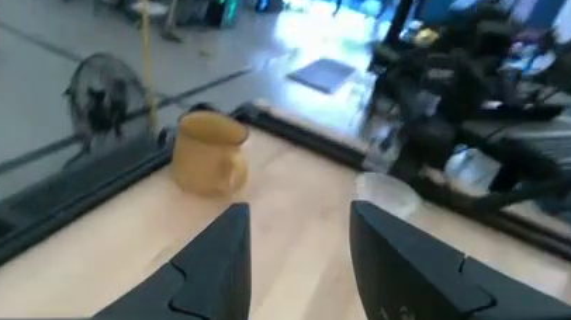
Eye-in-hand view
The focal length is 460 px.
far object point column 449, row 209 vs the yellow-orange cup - point column 449, row 209
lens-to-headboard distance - not visible
